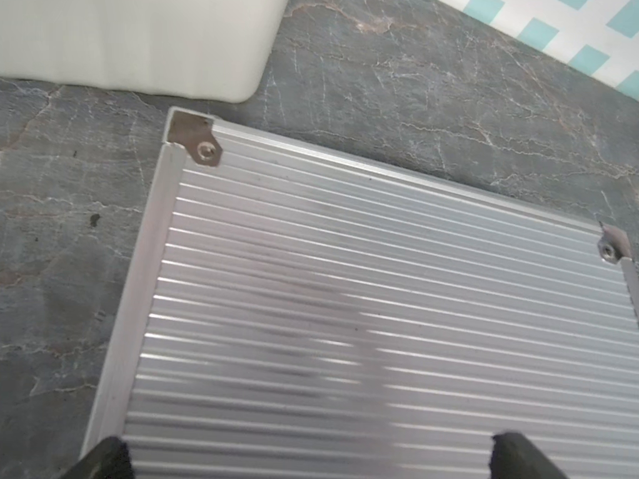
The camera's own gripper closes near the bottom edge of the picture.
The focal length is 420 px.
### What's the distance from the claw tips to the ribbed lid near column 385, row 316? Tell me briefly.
0.063 metres from the fingertips.

